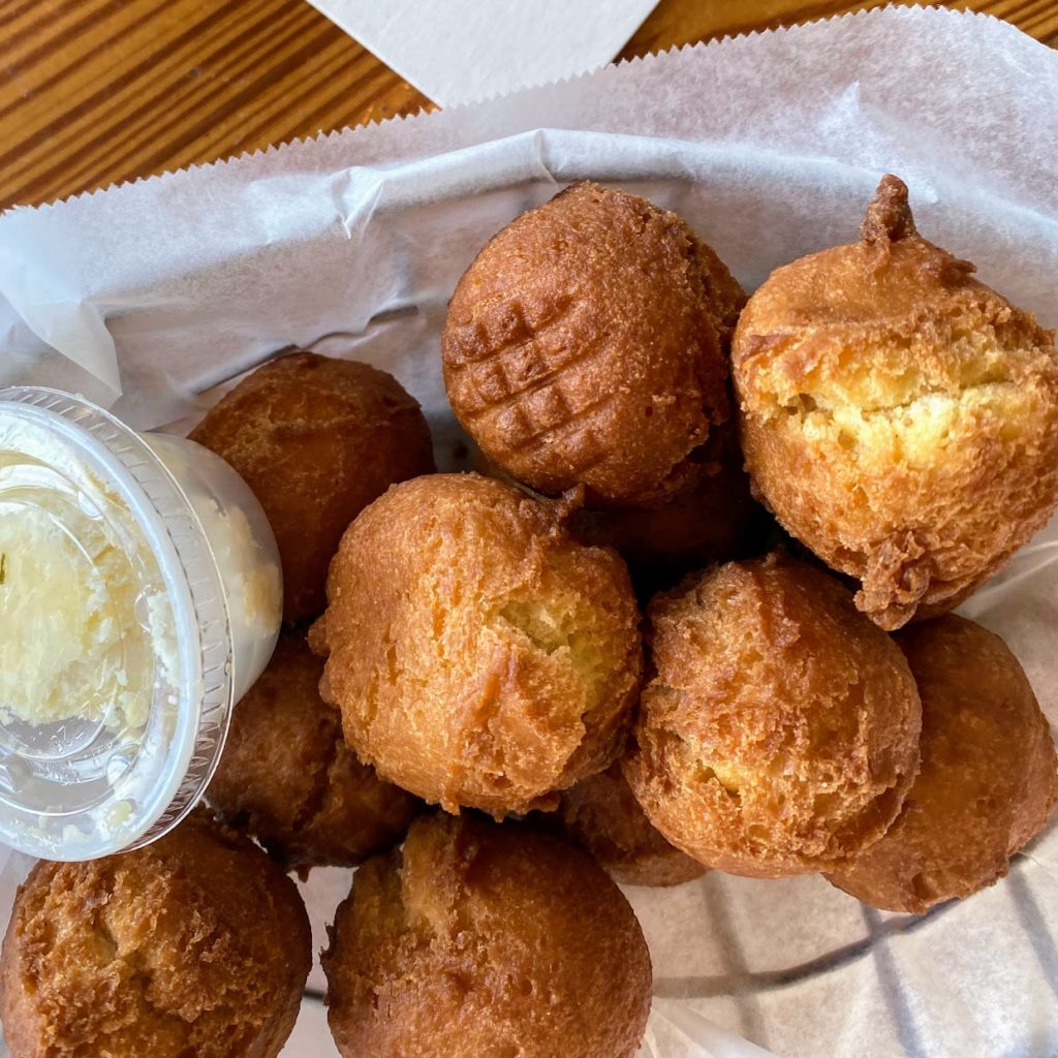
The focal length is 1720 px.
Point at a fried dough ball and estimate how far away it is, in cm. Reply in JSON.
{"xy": [478, 646], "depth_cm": 22.5}
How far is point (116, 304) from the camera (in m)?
0.26
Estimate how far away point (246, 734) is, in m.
0.27
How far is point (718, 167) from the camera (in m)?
0.26
